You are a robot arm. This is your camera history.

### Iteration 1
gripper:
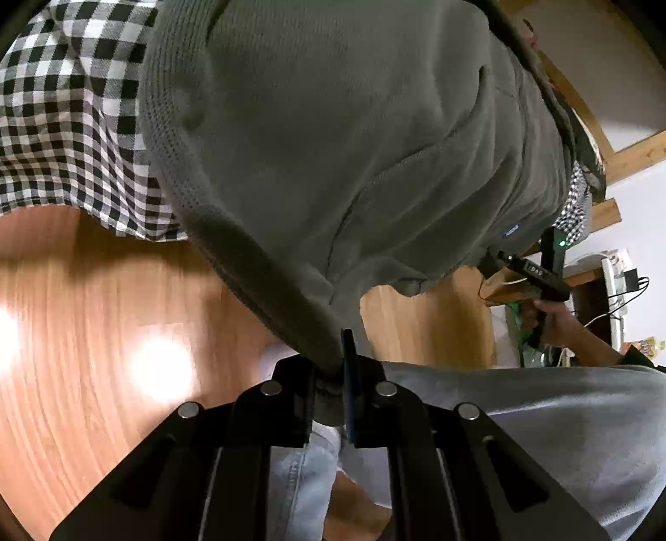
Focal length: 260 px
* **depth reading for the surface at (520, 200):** 187 mm
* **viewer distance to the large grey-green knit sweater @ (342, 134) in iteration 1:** 107 mm

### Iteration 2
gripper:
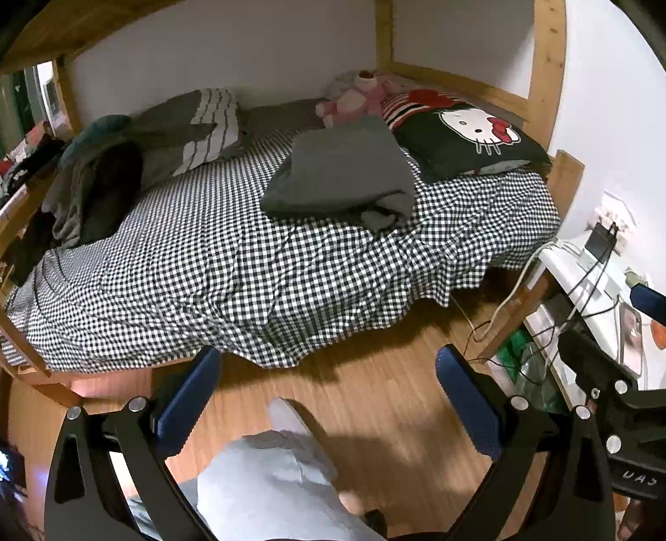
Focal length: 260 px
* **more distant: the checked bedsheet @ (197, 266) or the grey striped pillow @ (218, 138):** the grey striped pillow
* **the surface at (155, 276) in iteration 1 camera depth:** 363 mm
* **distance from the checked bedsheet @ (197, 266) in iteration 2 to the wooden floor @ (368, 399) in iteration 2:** 657 mm
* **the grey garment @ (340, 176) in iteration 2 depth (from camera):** 508 mm
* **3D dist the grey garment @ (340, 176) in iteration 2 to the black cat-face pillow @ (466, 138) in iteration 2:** 427 mm
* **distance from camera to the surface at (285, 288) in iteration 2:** 485 mm
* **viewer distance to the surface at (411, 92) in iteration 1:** 91 mm
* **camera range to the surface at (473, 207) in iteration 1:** 189 mm
